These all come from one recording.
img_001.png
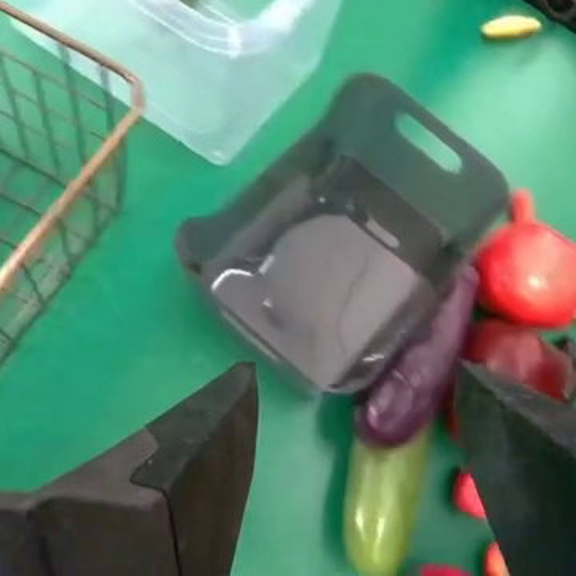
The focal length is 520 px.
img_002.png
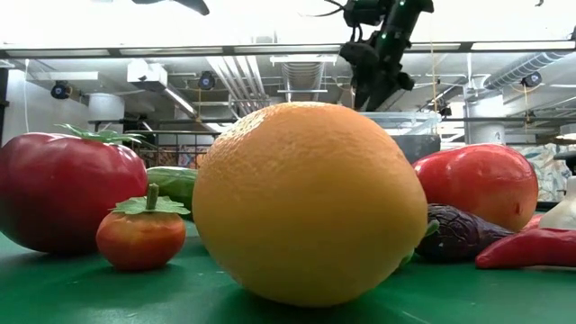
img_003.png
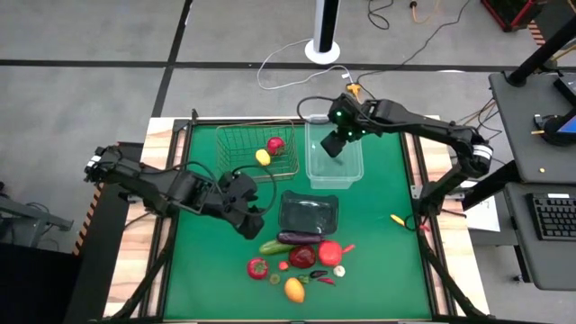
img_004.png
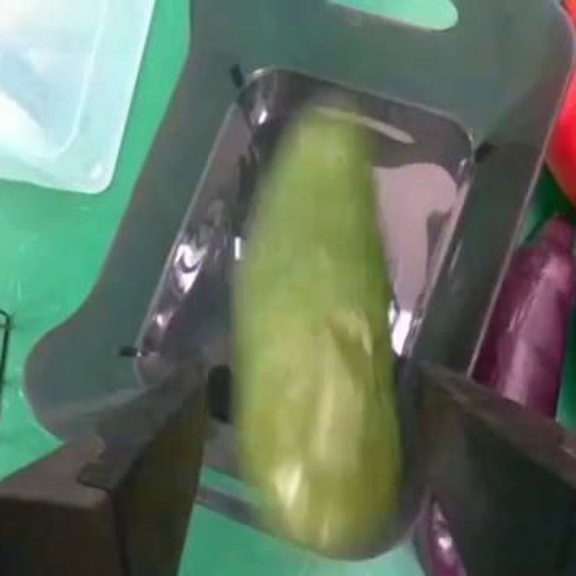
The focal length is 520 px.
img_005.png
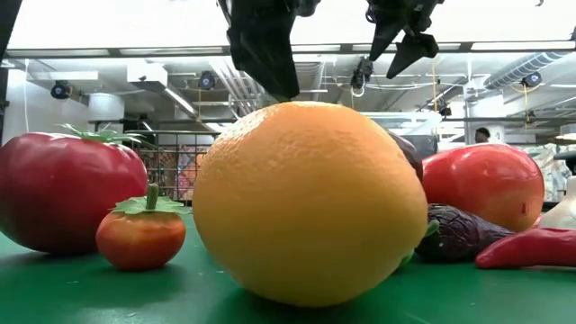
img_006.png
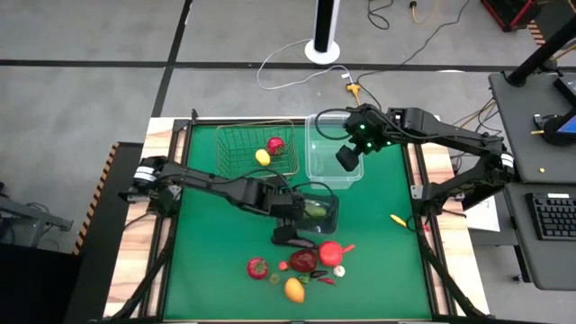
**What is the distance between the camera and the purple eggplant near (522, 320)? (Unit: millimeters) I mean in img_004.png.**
Looks like 206 millimetres.

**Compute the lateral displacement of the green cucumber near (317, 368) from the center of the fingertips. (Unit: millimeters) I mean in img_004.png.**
For the green cucumber near (317, 368): 5 millimetres right.

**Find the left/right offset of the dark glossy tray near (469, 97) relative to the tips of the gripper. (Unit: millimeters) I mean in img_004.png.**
Something like 78 millimetres right.

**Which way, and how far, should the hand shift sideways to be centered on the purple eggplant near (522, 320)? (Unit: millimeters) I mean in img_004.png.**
Roughly 93 millimetres right for the purple eggplant near (522, 320).

